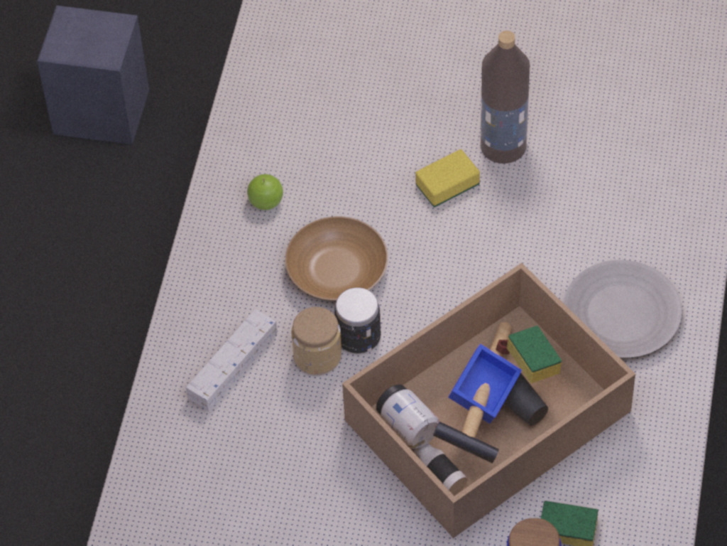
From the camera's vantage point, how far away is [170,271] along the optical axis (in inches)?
170.16

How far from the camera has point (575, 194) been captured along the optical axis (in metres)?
4.398

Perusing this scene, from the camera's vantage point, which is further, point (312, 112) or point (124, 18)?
point (124, 18)

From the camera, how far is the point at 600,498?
4022 mm

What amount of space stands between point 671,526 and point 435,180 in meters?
0.810

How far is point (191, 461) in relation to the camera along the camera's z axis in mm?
4088

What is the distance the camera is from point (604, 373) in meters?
4.106

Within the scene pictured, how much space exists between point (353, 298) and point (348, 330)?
0.187 ft

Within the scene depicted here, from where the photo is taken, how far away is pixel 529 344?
4.063 metres

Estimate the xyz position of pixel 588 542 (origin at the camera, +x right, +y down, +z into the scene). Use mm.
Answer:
(375, 449, 3950)

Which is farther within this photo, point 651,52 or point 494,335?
point 651,52

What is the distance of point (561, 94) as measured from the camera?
14.887 ft

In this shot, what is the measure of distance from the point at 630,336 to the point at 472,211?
0.396m

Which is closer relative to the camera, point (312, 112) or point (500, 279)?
point (500, 279)

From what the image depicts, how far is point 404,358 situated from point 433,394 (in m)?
0.097

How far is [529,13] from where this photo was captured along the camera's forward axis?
183.38 inches

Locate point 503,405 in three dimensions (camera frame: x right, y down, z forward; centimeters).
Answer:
(24.4, 23.1, 413.2)
